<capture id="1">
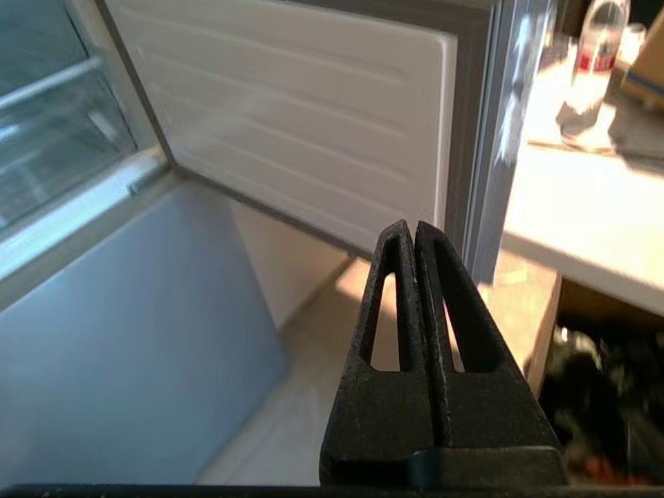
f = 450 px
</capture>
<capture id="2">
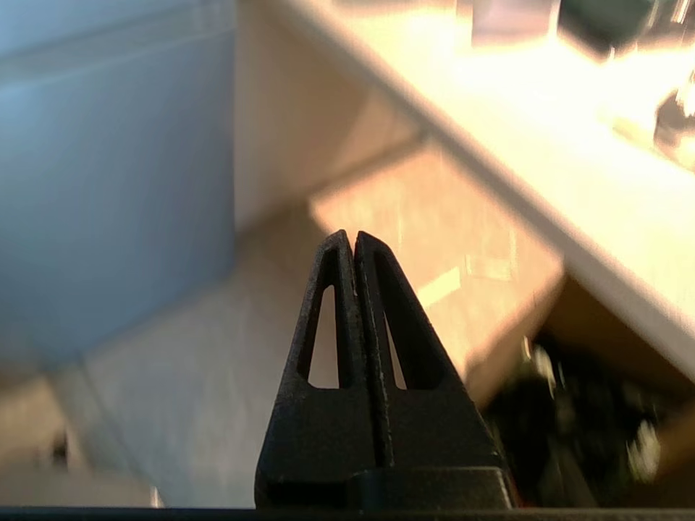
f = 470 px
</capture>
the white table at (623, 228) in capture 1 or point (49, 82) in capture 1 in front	white table at (623, 228) in capture 1
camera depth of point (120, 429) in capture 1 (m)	0.993
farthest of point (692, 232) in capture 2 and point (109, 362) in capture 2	point (109, 362) in capture 2
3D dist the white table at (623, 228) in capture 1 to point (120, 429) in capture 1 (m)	1.028
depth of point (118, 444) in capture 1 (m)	1.005
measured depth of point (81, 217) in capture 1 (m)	0.798
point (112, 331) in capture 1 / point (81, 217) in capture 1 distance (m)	0.225
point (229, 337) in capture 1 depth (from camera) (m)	1.178
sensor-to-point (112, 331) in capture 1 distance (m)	0.881
